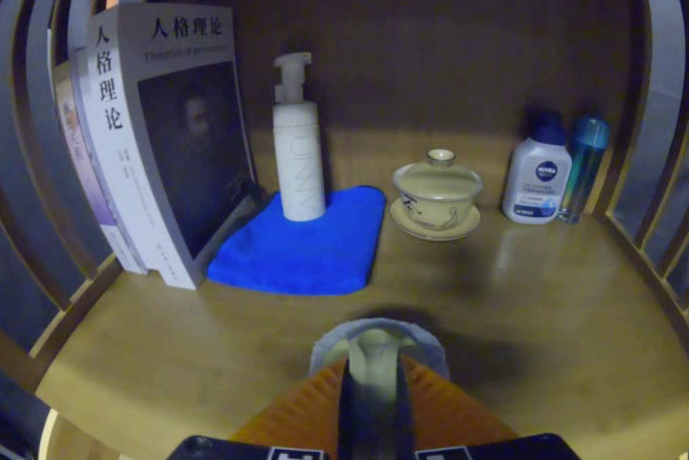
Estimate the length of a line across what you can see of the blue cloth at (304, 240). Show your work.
Actual size ~ 12.7 cm
Edges: (226, 240), (376, 240)
Size in pixels = 376 - 226 = 150 px
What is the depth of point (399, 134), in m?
0.313
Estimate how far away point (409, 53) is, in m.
0.261
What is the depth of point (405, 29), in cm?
24.6
